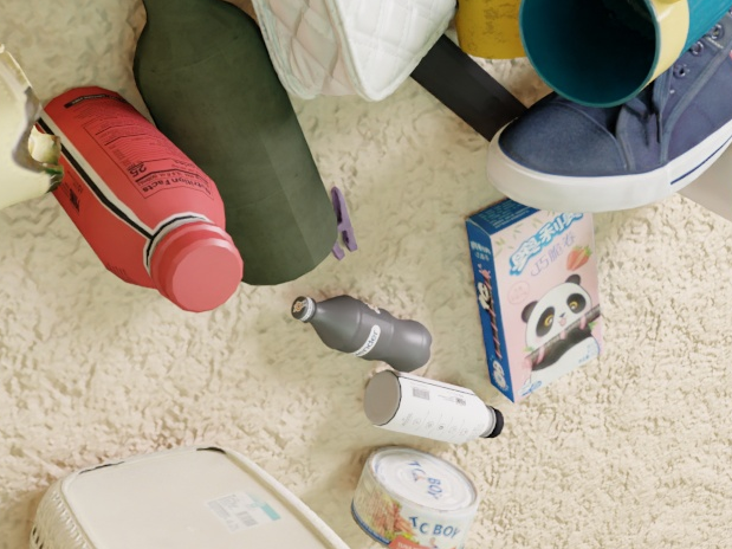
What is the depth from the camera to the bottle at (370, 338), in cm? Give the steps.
Opposite edges: (291, 306), (431, 353)
Real size parallel to the image plane ≈ 9.7 cm
Size in pixels = √((431 − 291)² + (353 − 306)²) = 148 px
Focal length ≈ 1090 px
Distance = focal length × real size ÷ size in pixels = 1090 × 9.7 ÷ 148 = 71.4 cm
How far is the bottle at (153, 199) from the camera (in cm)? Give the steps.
Opposite edges: (61, 93), (221, 306)
Real size parallel to the image plane ≈ 12.7 cm
Size in pixels = √((221 − 61)² + (306 − 93)²) = 266 px
Distance = focal length × real size ÷ size in pixels = 1090 × 12.7 ÷ 266 = 52.0 cm
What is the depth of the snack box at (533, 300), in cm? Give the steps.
Opposite edges: (499, 201), (528, 396)
Real size parallel to the image plane ≈ 14.2 cm
Size in pixels = √((528 − 499)² + (396 − 201)²) = 197 px
Distance = focal length × real size ÷ size in pixels = 1090 × 14.2 ÷ 197 = 78.6 cm
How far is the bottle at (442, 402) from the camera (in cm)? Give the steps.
Opposite edges: (363, 395), (504, 424)
Real size parallel to the image plane ≈ 10.3 cm
Size in pixels = √((504 − 363)² + (424 − 395)²) = 144 px
Distance = focal length × real size ÷ size in pixels = 1090 × 10.3 ÷ 144 = 78.0 cm
